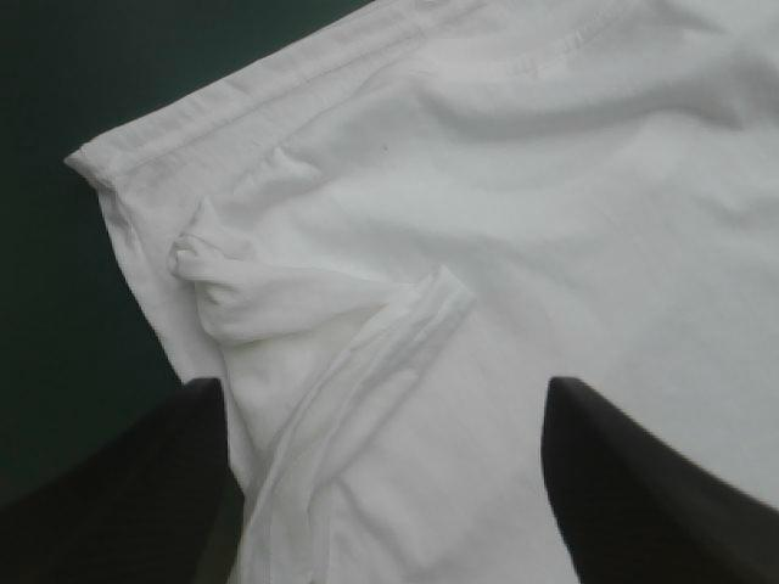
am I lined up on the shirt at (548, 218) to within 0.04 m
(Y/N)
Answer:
N
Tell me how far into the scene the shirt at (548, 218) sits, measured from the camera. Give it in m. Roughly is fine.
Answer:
0.30 m
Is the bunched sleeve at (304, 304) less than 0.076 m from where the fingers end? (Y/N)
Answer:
N
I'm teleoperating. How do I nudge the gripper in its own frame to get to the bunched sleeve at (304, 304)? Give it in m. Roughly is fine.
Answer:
0.04 m left, 0.04 m down and 0.14 m forward
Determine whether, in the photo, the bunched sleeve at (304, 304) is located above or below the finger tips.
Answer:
above
